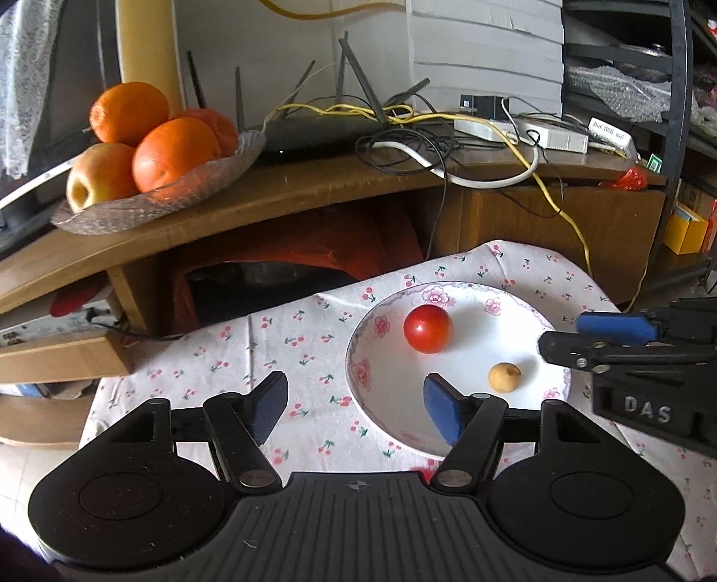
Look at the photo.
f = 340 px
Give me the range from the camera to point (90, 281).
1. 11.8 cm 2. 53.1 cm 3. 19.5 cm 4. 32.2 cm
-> 4
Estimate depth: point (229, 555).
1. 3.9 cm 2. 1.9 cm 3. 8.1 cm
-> 1
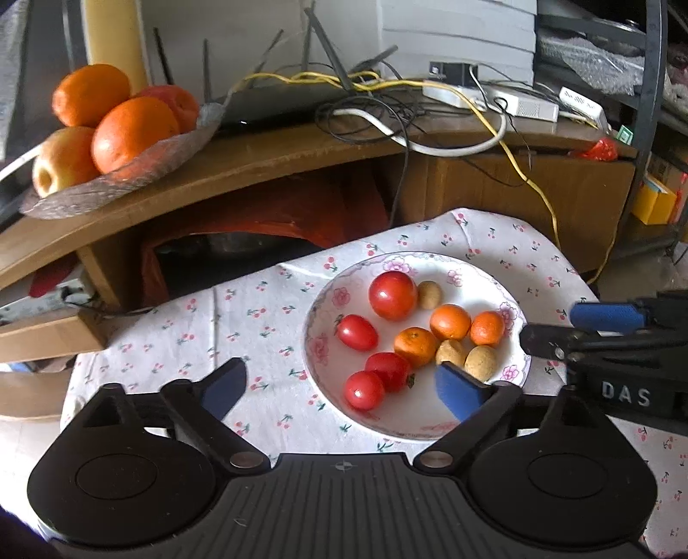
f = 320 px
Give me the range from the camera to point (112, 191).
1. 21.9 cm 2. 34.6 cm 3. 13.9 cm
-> 1
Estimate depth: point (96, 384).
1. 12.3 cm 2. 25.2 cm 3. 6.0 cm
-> 2
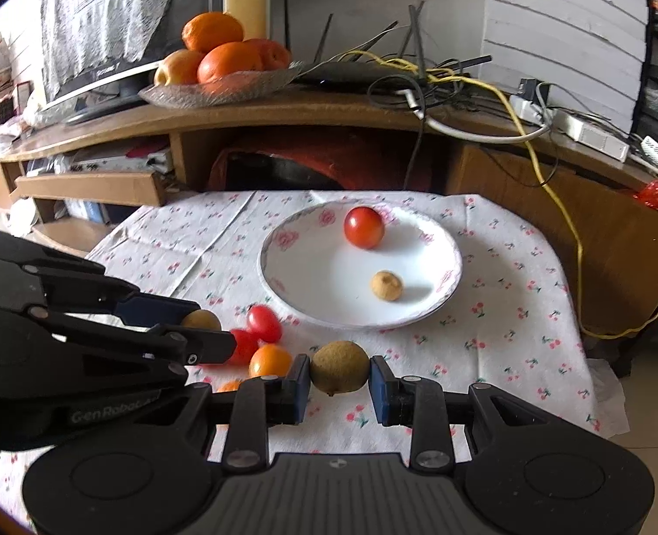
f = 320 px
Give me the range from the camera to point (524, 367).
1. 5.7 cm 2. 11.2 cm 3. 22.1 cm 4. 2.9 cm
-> 3
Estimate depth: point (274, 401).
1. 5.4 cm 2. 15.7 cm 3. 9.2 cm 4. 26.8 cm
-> 3
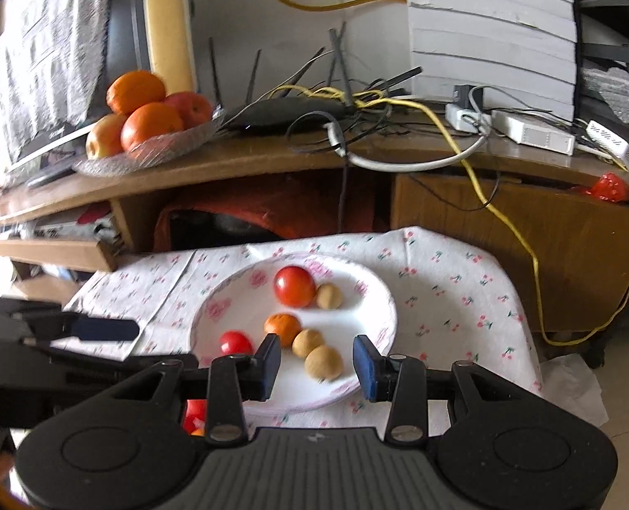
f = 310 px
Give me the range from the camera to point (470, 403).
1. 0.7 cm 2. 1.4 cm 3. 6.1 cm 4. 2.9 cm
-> 3
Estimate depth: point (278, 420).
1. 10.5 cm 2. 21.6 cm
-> 2
